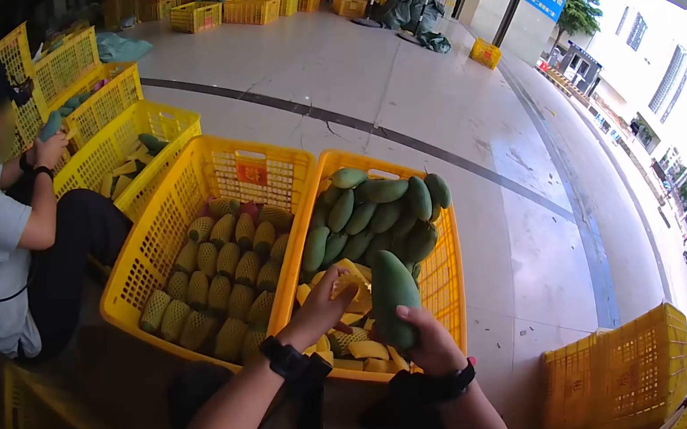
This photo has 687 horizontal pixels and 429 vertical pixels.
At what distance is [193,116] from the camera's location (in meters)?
0.784

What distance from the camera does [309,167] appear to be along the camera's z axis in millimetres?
746

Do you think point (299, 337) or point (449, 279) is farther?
point (449, 279)

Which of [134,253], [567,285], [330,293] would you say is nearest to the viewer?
[330,293]

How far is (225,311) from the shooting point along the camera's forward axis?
0.681 meters

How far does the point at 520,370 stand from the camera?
2.474 feet

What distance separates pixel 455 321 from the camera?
558 millimetres

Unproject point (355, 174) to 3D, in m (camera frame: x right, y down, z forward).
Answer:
(0.034, -0.114, 0.769)

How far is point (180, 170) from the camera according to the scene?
2.251 feet

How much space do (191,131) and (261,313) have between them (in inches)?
24.74

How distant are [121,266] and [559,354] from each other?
1434 mm

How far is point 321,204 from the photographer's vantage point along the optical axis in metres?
0.816

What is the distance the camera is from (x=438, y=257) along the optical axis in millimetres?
748

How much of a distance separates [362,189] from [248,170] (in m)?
0.376

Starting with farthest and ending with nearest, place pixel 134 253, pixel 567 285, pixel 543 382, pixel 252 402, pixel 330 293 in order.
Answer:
pixel 567 285, pixel 543 382, pixel 134 253, pixel 330 293, pixel 252 402

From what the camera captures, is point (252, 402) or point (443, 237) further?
point (443, 237)

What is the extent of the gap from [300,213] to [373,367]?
17.16 inches

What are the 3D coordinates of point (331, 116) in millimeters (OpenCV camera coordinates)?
(-62, -538, 1432)

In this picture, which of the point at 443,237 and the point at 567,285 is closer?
the point at 443,237

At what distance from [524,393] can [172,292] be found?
4.130 feet

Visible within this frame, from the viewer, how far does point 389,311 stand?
30.4 cm

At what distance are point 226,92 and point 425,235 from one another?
56.30 inches

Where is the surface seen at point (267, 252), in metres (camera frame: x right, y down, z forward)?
(-0.236, 0.118, 0.811)
